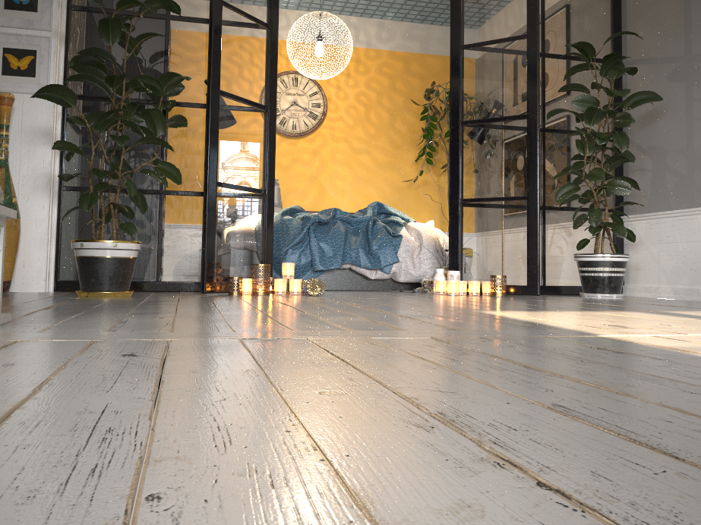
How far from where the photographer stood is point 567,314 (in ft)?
8.85

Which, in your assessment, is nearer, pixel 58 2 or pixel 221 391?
pixel 221 391

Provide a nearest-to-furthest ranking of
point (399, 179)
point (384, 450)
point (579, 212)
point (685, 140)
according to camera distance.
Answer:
point (384, 450) → point (685, 140) → point (579, 212) → point (399, 179)

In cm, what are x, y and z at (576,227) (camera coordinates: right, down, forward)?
(156, -24, 461)

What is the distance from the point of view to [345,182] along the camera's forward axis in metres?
7.31

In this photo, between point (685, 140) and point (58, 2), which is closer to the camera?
point (58, 2)

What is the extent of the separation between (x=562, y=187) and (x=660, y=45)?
1320mm

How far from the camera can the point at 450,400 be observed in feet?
2.89

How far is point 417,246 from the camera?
17.0 feet

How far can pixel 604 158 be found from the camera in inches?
190

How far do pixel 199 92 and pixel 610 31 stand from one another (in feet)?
10.3

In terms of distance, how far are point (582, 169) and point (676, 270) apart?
0.93 meters

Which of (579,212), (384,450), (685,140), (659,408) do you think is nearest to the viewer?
(384,450)

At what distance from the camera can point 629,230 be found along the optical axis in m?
4.61

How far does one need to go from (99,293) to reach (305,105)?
4.22 meters

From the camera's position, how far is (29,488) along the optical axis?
0.52 meters

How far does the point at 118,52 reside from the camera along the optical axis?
422 centimetres

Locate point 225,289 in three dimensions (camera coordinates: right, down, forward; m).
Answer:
(-0.75, 0.16, 4.05)

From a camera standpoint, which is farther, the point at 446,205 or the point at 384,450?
the point at 446,205

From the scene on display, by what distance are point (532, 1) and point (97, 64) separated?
2.84 m

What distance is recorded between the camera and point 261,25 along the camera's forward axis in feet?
14.2

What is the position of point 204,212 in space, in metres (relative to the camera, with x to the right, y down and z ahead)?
(-0.85, -0.30, 3.91)

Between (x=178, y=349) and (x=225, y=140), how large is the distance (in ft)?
9.36
